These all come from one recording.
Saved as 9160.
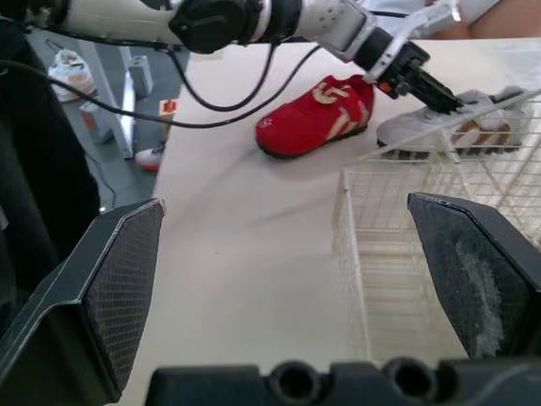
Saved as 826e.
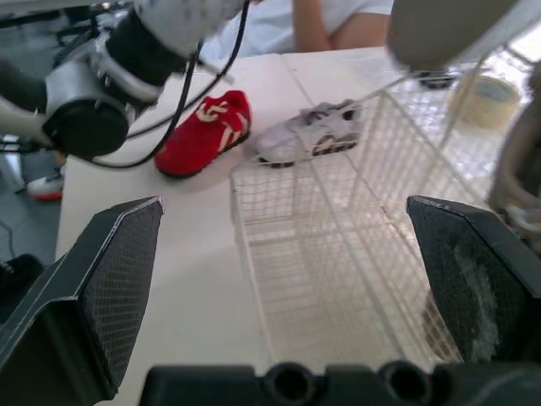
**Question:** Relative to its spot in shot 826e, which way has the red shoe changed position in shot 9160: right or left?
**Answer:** right

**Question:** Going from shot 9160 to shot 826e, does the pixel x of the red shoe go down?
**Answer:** yes

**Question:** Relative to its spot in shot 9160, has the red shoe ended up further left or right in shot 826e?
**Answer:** left

